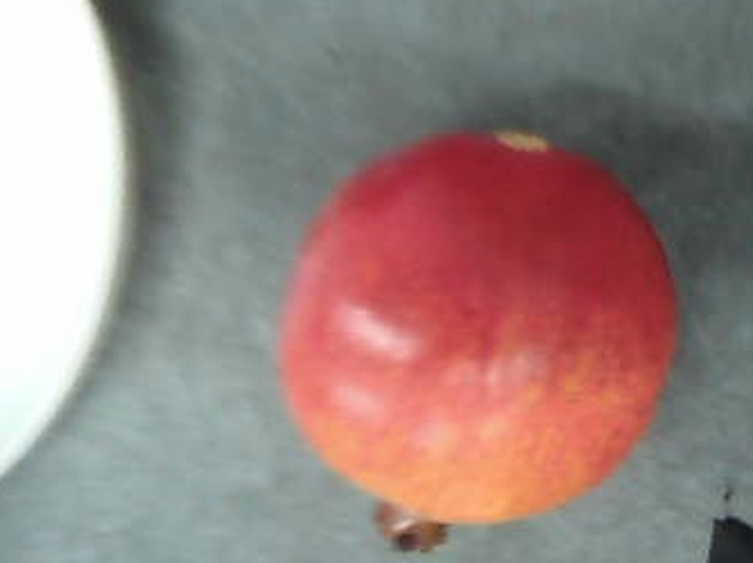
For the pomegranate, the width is 8 cm.
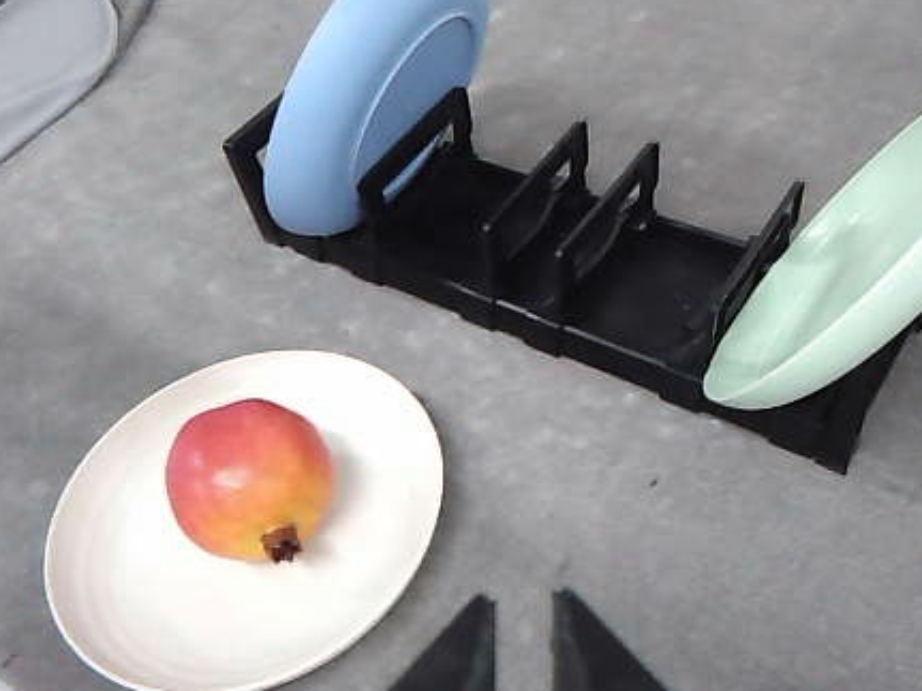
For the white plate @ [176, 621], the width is 20 cm.
